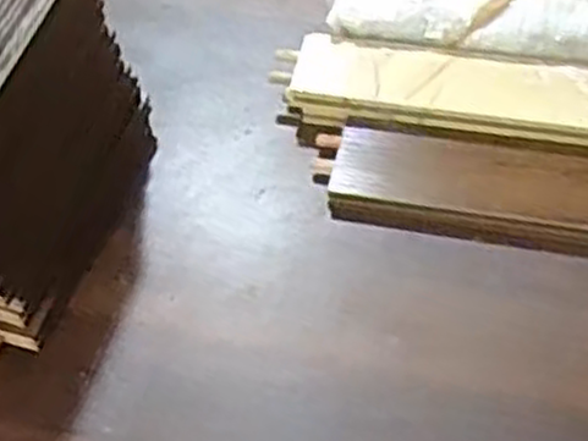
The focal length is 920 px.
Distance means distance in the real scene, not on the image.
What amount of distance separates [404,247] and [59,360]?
0.21 m

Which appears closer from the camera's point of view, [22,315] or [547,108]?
[22,315]

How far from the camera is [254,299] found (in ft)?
1.78

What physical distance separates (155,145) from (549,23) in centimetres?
26.5

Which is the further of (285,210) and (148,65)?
(148,65)

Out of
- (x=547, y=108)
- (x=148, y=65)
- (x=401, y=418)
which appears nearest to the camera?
(x=401, y=418)

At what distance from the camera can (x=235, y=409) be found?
1.644 feet

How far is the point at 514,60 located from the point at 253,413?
28.4cm

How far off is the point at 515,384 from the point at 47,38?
312 mm

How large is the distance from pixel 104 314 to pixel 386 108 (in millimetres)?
219

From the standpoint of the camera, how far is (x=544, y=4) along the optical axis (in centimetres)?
58.7

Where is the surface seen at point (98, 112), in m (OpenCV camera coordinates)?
(-0.115, -0.063, 0.538)

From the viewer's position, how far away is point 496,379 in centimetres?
50.6

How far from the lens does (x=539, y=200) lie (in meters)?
0.55

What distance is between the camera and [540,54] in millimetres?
592

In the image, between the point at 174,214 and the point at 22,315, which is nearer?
the point at 22,315

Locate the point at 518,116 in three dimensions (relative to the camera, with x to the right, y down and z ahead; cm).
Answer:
(14.1, -6.5, 57.9)

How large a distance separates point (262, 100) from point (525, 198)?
0.626ft

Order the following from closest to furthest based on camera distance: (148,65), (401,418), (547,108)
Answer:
1. (401,418)
2. (547,108)
3. (148,65)

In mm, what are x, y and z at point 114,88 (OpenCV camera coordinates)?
(-109, -80, 554)

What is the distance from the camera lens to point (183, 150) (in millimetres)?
608

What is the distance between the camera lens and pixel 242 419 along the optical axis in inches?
19.60

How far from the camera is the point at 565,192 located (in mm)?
547
